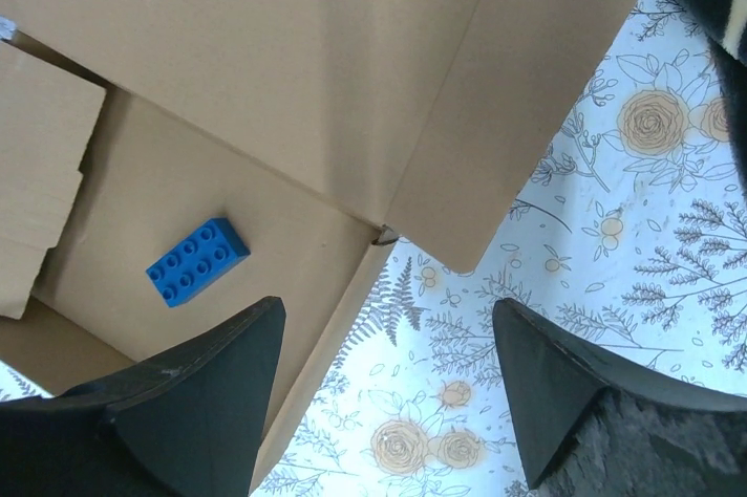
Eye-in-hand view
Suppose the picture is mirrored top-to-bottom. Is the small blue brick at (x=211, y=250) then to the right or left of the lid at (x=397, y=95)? left
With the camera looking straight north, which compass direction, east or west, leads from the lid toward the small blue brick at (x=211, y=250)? west
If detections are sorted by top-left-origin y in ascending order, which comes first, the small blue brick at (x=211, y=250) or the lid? the lid
